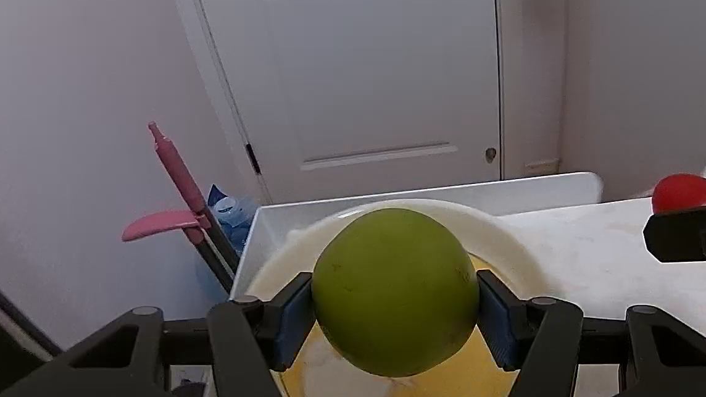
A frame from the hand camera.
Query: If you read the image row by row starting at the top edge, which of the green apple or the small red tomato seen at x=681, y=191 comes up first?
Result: the small red tomato
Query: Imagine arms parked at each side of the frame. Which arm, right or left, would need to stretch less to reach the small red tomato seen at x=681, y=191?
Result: right
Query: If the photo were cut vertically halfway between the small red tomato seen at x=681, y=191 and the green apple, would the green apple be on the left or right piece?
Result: left
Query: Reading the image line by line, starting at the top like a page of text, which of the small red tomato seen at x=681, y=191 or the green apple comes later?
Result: the green apple
